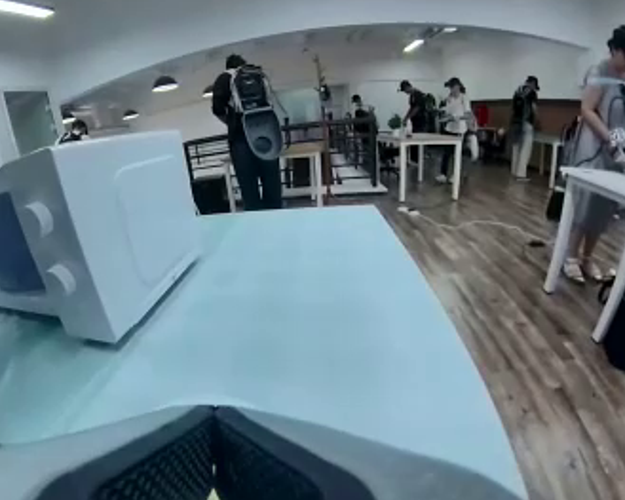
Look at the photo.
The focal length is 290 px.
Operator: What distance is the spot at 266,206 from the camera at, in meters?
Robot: Close to 2.631 meters.
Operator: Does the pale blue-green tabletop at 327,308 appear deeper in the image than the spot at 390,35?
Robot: No.
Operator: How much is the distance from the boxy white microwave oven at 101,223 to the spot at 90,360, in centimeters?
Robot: Close to 17.8 centimeters.
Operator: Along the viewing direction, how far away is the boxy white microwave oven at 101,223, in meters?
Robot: That's 0.257 meters.
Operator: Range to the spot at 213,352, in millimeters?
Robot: The camera is 306 millimeters from the spot at 213,352.
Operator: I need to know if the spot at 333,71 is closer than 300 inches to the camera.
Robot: Yes.
